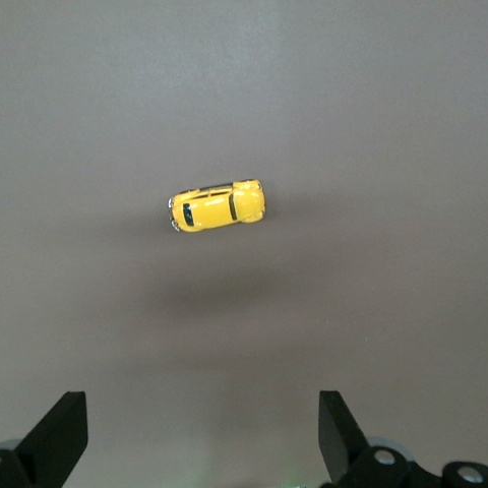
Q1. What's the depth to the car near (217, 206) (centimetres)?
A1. 43.0 cm

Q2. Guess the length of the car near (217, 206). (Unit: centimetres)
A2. 10.9 cm

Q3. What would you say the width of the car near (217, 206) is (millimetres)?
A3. 43 mm

